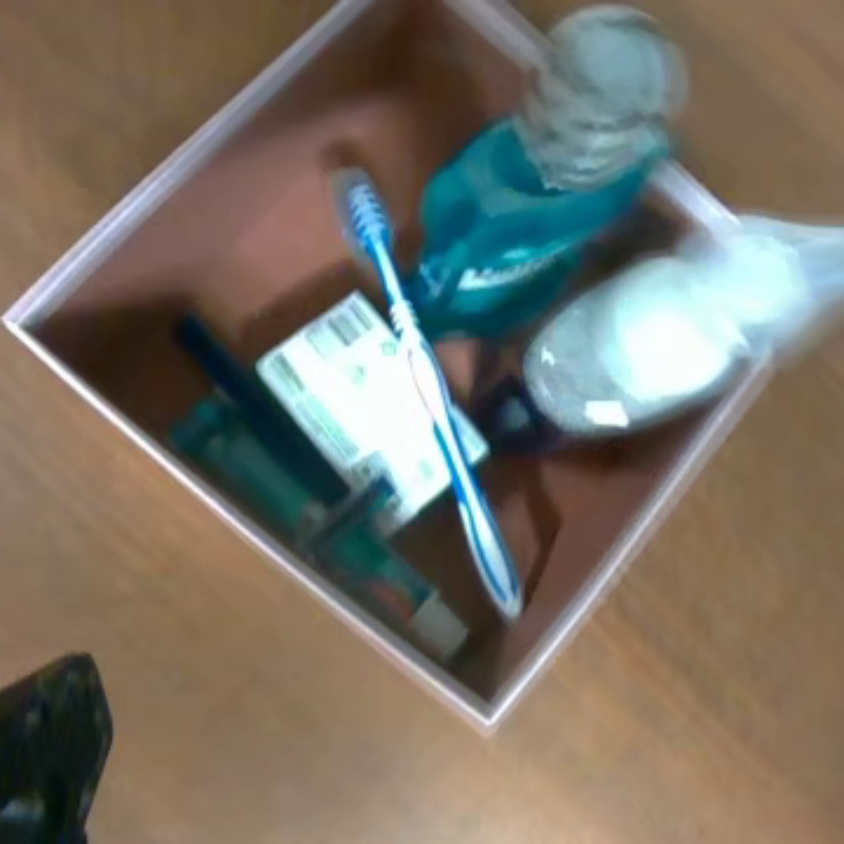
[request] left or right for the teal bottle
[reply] Right.
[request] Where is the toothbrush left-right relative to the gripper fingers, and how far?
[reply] Left: 4.8cm.
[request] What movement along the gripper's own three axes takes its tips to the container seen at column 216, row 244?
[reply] Left: 11.0cm, up: 0.5cm and forward: 25.0cm.
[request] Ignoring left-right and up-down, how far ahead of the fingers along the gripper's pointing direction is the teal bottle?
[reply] Around 14.8cm.
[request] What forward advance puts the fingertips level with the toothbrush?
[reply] Around 24.2cm.
